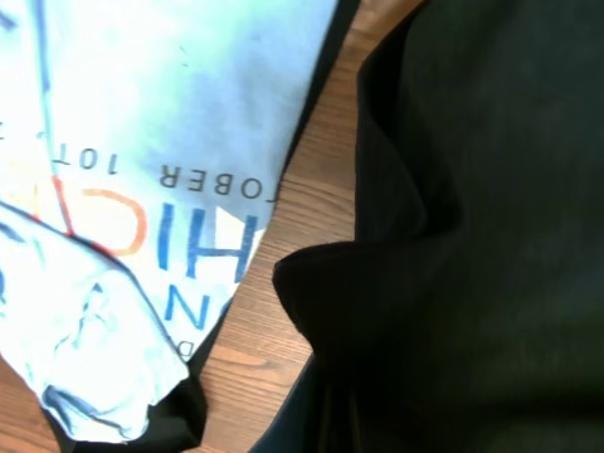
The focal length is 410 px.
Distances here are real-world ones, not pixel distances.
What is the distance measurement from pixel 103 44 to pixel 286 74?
10.9 centimetres

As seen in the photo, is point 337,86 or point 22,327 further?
point 22,327

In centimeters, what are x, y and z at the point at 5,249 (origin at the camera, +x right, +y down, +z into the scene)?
(-21.4, 1.7, 31.6)

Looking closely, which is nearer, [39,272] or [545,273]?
[545,273]

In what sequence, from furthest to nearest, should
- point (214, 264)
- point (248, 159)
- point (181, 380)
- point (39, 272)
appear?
point (181, 380) → point (39, 272) → point (214, 264) → point (248, 159)

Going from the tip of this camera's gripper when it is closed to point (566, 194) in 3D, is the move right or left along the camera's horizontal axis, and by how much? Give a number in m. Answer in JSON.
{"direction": "right", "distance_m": 0.141}

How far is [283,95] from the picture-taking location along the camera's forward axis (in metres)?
0.257

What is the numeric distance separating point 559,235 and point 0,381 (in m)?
0.499

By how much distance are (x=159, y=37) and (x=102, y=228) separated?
133 mm

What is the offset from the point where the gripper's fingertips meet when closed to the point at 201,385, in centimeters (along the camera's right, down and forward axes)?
(-9.6, 10.7, 27.7)

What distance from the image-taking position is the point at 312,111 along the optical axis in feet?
0.873

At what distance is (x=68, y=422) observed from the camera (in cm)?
38.5

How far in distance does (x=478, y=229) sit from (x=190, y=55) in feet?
0.645

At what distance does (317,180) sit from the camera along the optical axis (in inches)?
11.13

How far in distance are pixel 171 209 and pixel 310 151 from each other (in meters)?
0.099

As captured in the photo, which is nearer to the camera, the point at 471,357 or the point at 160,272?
the point at 471,357

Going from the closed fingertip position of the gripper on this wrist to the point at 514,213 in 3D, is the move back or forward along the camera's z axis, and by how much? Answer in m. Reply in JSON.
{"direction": "forward", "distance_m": 0.125}

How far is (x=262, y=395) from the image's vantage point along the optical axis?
362 mm

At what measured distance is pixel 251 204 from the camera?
0.281 m

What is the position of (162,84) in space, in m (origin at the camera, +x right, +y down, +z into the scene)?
(-0.083, -0.086, 0.256)

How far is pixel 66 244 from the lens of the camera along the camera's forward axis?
302 mm

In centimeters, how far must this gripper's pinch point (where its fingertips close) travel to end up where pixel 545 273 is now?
18.3

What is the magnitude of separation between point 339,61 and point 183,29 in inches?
3.68

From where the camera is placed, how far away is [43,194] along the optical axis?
290 millimetres

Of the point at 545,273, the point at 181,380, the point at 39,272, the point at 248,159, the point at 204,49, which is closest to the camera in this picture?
the point at 545,273

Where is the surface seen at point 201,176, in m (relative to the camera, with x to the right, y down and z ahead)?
(-0.065, -0.032, 0.275)

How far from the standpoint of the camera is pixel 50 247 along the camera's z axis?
305mm
